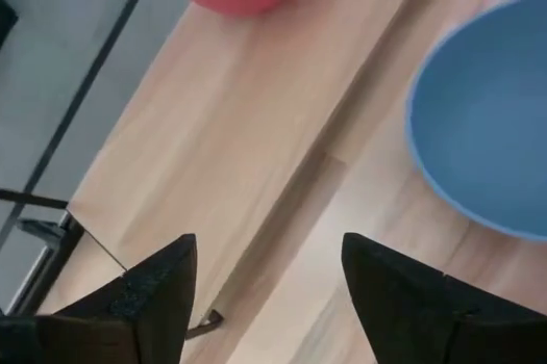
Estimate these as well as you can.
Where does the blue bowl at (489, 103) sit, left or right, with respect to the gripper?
Right, as far as I can tell.

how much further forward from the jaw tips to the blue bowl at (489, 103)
Roughly 15.9 cm ahead of the tips.

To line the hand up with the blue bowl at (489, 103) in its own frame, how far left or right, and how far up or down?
It's 17.5 cm right and 3.2 cm up.

